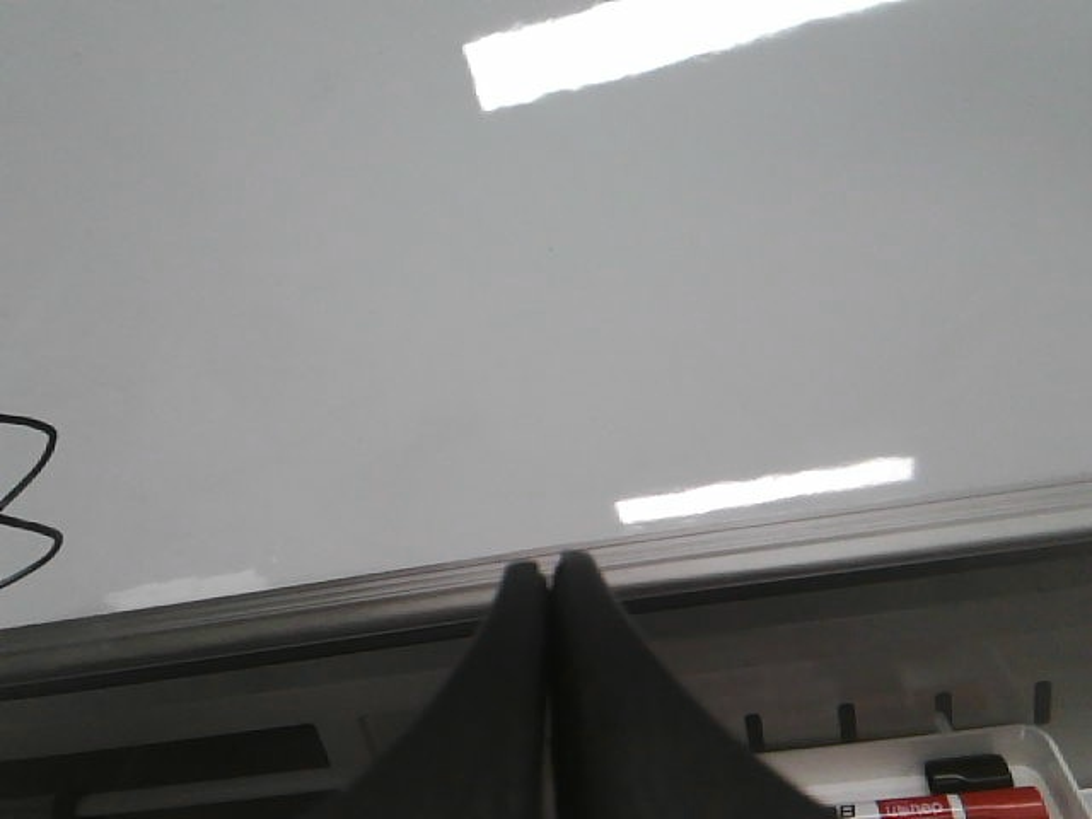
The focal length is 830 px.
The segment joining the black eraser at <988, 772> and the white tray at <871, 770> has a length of 0.05 m.
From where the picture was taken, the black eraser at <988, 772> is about 0.35 m away.
